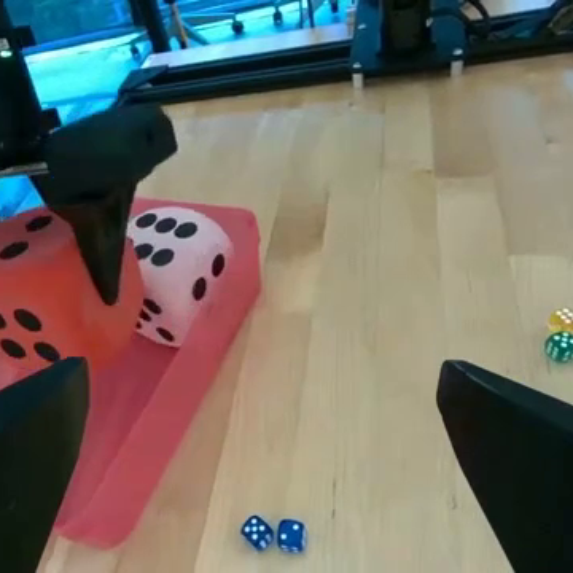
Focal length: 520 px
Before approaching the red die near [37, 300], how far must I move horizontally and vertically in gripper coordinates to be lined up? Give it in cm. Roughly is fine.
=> 10 cm to the left and 4 cm down.
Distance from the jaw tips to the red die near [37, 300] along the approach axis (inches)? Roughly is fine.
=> About 6 in.
